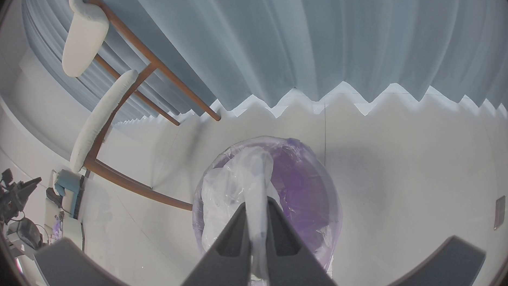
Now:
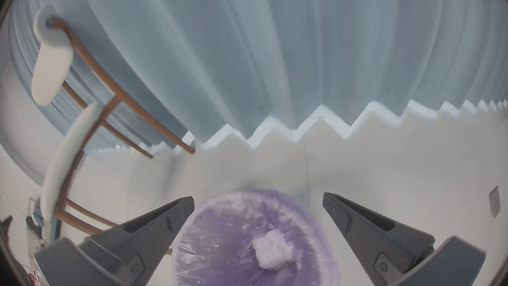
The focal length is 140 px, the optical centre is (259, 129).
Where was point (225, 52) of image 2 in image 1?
[257, 25]
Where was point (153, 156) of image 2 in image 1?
[180, 123]
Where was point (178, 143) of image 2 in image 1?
[206, 110]
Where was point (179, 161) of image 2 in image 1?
[205, 128]
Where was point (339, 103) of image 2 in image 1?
[361, 80]
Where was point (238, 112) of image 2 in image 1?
[265, 81]
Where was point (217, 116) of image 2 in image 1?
[244, 86]
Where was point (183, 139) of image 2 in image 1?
[211, 106]
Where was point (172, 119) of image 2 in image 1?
[201, 88]
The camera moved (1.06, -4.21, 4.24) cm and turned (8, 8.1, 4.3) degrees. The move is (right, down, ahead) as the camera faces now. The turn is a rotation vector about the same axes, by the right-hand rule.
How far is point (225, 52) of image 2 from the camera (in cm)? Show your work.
In image 1: (257, 25)
Lens distortion: too large to triangulate
Depth: about 32.4 cm
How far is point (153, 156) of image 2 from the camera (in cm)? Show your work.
In image 1: (180, 123)
Lens distortion: too large to triangulate
Depth: about 70.1 cm
